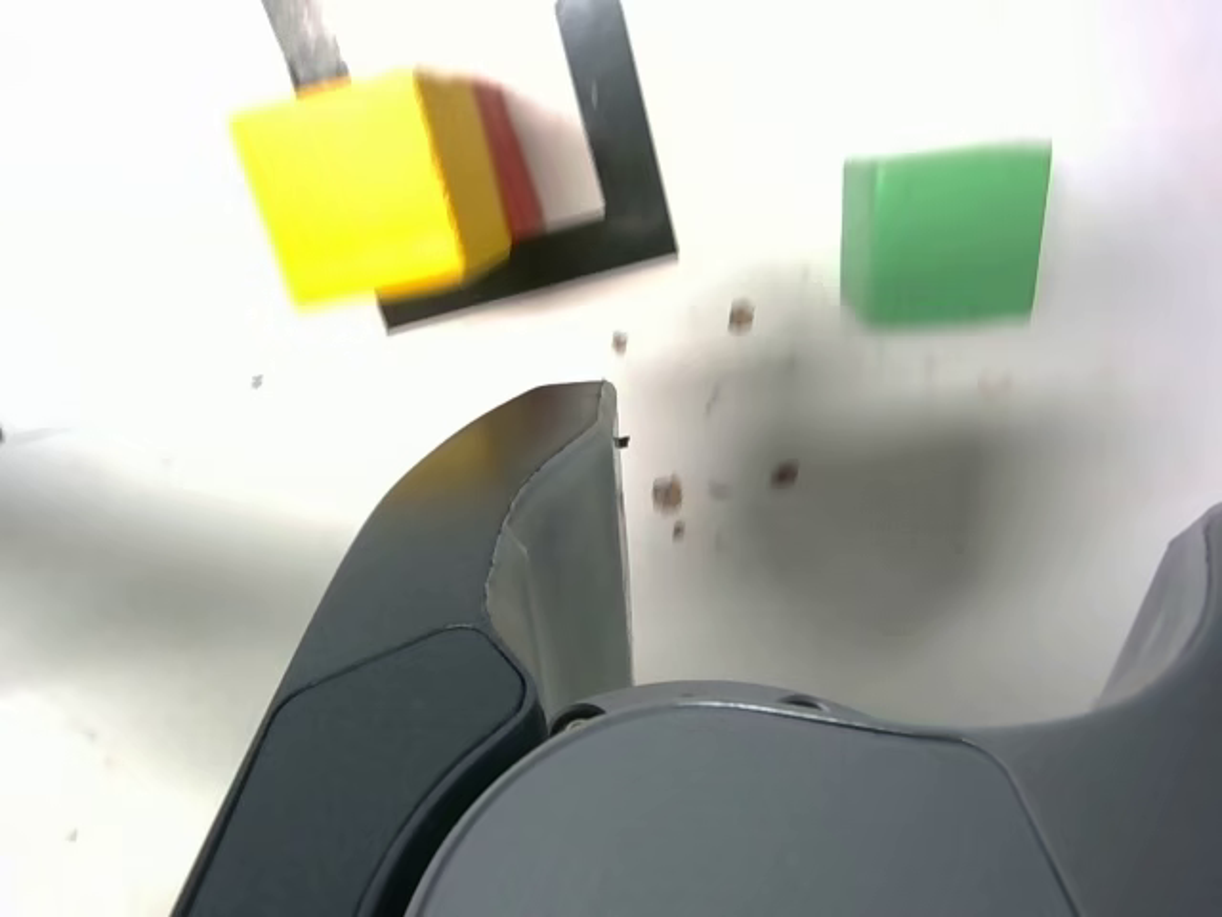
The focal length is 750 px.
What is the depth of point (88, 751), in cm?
34.2
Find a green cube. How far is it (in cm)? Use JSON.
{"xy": [944, 228], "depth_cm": 17.5}
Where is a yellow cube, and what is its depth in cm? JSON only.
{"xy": [371, 176], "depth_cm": 14.7}
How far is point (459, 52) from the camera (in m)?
0.208
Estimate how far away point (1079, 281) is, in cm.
21.6
